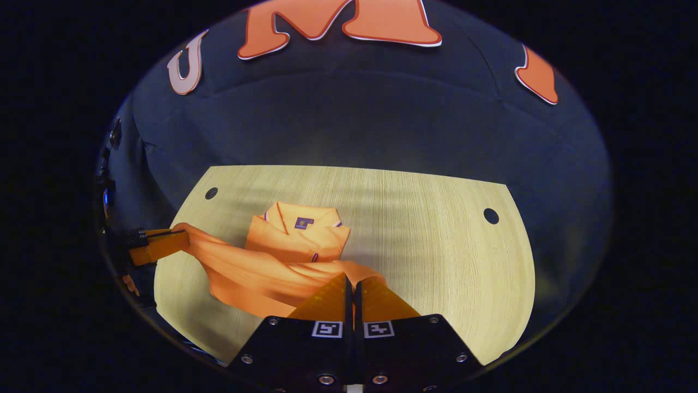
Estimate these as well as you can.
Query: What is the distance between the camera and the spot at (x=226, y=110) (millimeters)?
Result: 316
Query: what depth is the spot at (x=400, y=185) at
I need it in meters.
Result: 0.444
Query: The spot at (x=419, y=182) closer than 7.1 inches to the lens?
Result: nope
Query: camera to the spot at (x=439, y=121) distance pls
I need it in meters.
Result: 0.294
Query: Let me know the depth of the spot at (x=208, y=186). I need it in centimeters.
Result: 48.7
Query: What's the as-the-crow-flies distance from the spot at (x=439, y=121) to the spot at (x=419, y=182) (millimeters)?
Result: 200
